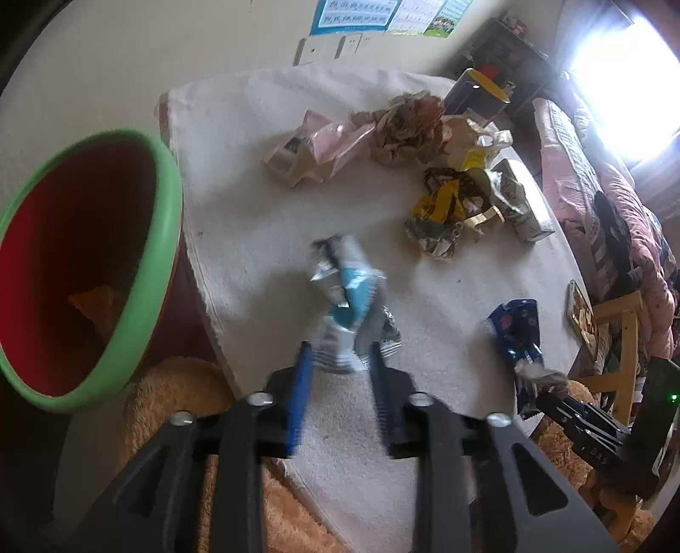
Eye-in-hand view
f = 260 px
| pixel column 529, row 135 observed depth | 41.6 in |
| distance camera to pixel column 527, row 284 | 10.1 in |
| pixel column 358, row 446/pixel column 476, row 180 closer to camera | pixel column 358, row 446 |
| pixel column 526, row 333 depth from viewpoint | 7.9 in |
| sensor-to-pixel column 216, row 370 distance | 5.8 in |
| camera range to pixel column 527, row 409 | 7.0 in |
